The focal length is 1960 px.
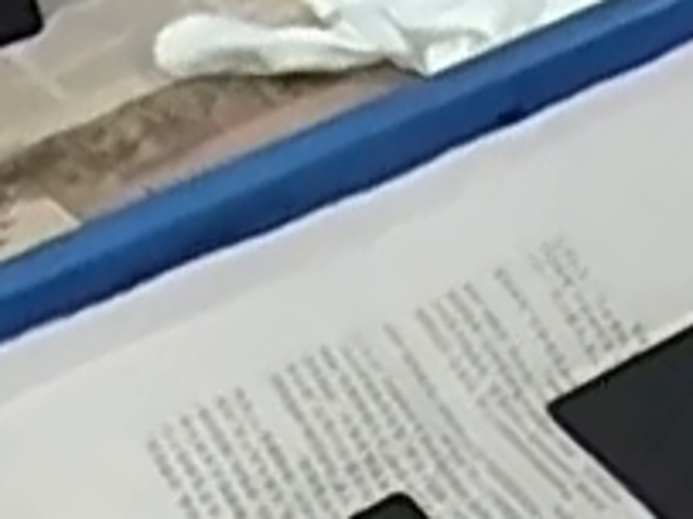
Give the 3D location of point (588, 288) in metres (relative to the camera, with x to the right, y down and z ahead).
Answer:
(0.054, 0.007, 0.434)

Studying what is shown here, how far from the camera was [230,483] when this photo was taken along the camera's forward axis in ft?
1.322

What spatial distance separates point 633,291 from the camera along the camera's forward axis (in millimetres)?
435

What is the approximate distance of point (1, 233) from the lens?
21.03 inches

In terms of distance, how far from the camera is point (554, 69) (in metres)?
0.470

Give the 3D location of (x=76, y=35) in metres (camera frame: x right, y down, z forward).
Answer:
(-0.081, -0.068, 0.605)

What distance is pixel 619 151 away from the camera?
454mm

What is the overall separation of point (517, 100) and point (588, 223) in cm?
4.1

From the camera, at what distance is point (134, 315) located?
1.373 ft

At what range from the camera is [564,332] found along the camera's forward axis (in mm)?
428

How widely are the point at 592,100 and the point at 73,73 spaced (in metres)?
0.193

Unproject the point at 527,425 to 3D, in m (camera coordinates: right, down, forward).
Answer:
(0.038, 0.035, 0.414)

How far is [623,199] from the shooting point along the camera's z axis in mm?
447

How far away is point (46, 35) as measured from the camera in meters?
0.605
